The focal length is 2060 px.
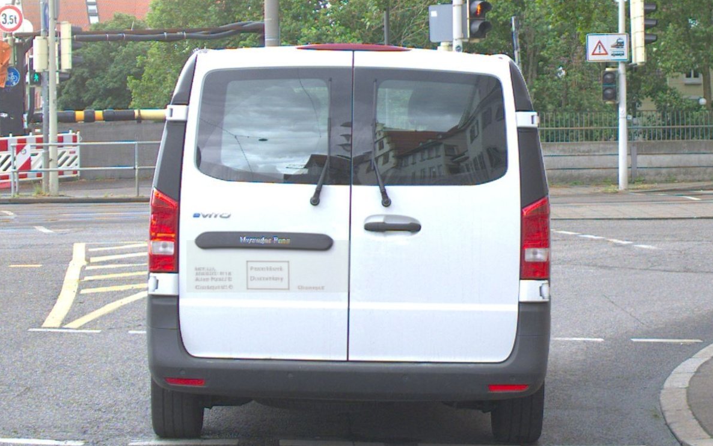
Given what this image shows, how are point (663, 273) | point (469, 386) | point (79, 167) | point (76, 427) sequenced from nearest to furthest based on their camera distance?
point (469, 386), point (76, 427), point (663, 273), point (79, 167)

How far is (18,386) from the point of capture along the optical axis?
11.6m

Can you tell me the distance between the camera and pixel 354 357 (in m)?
8.82

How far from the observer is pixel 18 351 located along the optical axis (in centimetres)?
1330

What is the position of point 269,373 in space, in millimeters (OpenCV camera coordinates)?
(-370, 631, 8751)

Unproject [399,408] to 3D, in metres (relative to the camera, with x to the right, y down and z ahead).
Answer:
(0.18, 0.78, 8.81)

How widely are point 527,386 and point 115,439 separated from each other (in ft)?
6.13

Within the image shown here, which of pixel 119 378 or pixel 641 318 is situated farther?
pixel 641 318

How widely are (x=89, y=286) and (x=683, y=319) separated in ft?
17.0

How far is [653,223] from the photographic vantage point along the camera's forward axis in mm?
26217

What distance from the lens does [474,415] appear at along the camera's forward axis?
9.05 meters

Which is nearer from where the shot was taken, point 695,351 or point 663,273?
point 695,351

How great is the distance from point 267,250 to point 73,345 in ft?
16.7

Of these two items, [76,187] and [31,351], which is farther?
[76,187]

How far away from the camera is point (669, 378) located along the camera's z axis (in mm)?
12622

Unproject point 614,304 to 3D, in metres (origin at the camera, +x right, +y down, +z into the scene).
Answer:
(2.11, 0.67, 16.88)

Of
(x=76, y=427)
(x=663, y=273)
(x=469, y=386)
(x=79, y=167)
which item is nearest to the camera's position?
(x=469, y=386)

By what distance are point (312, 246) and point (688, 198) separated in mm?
23676

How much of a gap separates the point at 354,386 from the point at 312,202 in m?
0.79

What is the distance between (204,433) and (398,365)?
1.15 metres

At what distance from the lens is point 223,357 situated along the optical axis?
884cm

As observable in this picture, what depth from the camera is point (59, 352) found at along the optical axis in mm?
13213

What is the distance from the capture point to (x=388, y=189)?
29.1 ft
